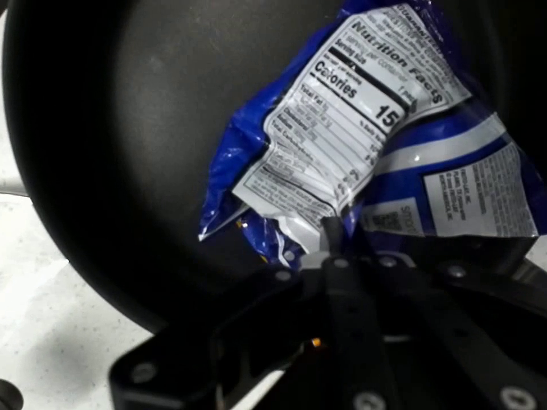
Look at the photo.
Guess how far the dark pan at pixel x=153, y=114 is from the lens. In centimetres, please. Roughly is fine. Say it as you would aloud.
Twenty-six centimetres.
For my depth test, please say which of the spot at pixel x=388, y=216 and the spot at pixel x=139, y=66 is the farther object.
The spot at pixel x=139, y=66.
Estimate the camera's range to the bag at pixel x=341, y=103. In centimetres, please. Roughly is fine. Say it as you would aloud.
Fifteen centimetres.
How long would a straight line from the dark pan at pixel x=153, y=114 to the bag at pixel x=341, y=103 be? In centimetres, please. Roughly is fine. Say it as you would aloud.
Fifteen centimetres.
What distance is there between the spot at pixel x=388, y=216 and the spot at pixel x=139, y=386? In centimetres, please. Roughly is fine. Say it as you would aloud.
Eleven centimetres.
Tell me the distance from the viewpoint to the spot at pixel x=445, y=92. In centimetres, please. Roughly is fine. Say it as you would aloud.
Fifteen centimetres.
